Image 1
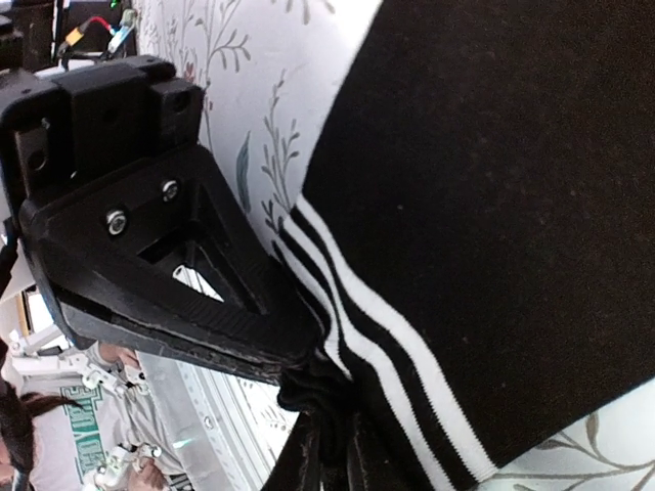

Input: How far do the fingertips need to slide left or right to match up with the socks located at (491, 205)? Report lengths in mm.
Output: 26 mm right, more or less.
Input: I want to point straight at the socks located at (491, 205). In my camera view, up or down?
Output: Up from the camera's view.
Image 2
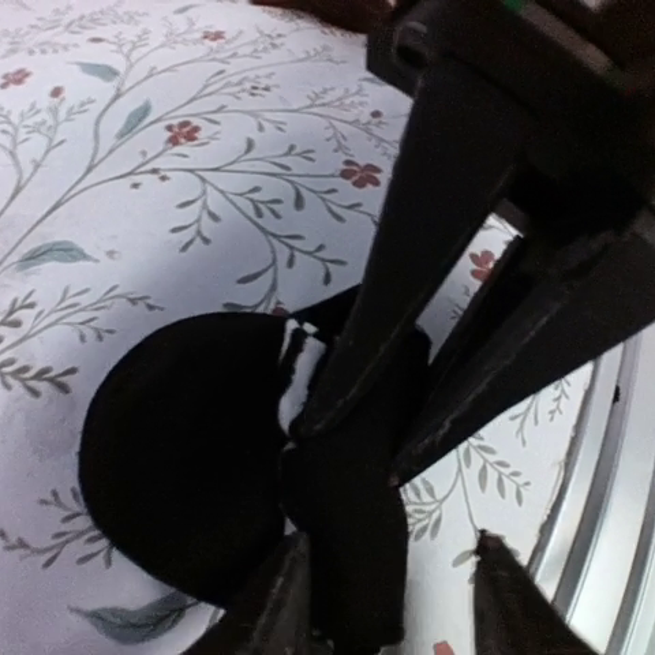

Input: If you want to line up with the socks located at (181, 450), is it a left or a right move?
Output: I'd say left.
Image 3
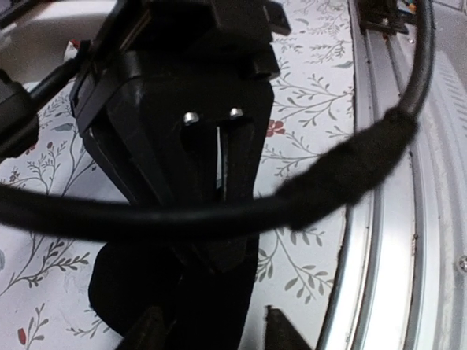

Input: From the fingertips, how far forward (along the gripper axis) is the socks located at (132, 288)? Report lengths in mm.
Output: 28 mm in the pointing direction.
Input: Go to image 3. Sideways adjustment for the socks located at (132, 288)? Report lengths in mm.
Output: I'd say 41 mm left.
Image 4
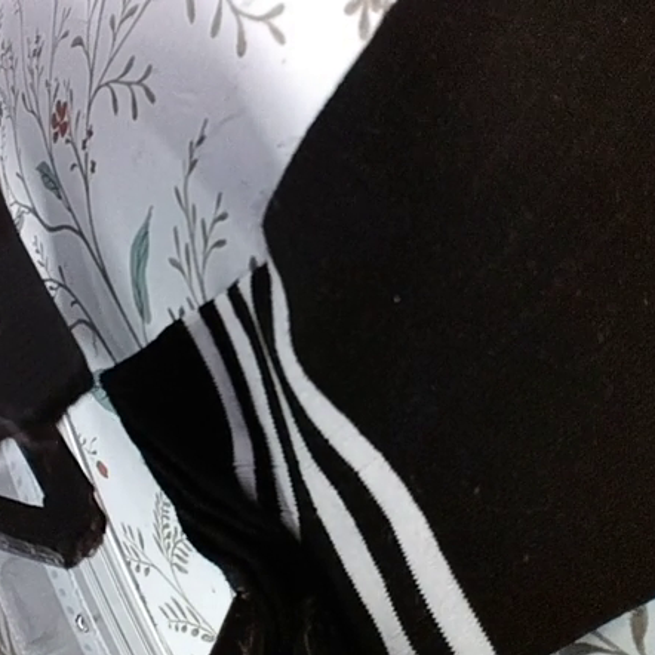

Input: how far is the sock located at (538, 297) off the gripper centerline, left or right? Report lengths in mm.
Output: About 30 mm right.
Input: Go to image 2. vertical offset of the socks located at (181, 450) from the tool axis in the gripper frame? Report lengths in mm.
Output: 18 mm up in the tool frame.
